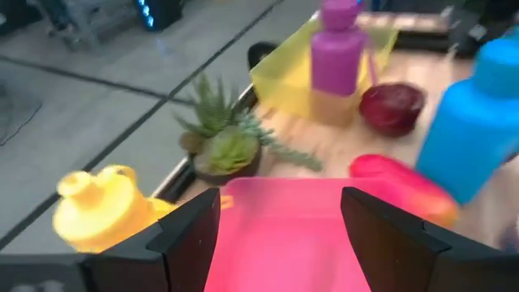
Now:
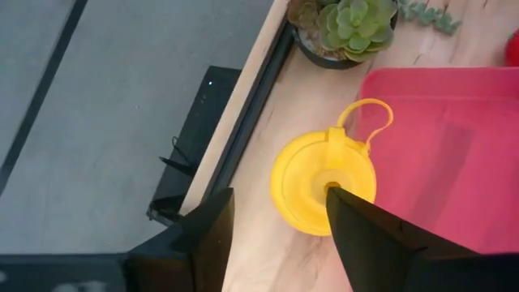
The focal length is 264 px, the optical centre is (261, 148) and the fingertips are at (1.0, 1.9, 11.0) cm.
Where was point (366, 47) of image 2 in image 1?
[231, 164]
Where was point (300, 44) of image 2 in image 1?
[193, 167]
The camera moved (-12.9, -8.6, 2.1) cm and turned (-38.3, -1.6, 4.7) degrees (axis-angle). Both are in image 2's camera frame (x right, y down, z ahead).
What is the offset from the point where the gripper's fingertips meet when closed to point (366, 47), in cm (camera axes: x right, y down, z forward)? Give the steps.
In image 1: (231, 164)
Lens distortion: small
With the camera's turn undone = (231, 164) rotated by (38.3, 1.6, -4.7) degrees = (226, -32)
Disparity in x = 226 - 366 = -140 px
Pixels from centre = 226 - 261 = -35 px
Depth = (focal length * move right - pixels from centre * move ahead) / disparity = (264 * (-12.9) - (-35) * 2.1) / (-140) = (-3405.6 - (-73.5)) / (-140) = -3332.1 / (-140) = 23.8 cm
Right of the camera ≈ 9.6 cm
Down from the camera ≈ -9.3 cm
From the fingertips = (right, down, depth) - fingertips = (9.6, -9.3, 23.8) - (1.0, 1.9, 11.0) = (8.6, -11.2, 12.8) cm
Between the fingers? no
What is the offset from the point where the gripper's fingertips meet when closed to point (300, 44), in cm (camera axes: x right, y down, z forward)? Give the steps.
In image 1: (193, 167)
Lens distortion: small
With the camera's turn undone = (193, 167) rotated by (38.3, 1.6, -4.7) degrees = (182, -23)
Disparity in x = 182 - 300 = -118 px
Pixels from centre = 182 - 261 = -79 px
Depth = (focal length * move right - pixels from centre * move ahead) / disparity = (264 * (-12.9) - (-79) * 2.1) / (-118) = (-3405.6 - (-165.9)) / (-118) = -3239.7 / (-118) = 27.5 cm
Right of the camera ≈ 4.1 cm
Down from the camera ≈ -11.0 cm
From the fingertips = (right, down, depth) - fingertips = (4.1, -11.0, 27.5) - (1.0, 1.9, 11.0) = (3.1, -12.9, 16.5) cm
Between the fingers? no
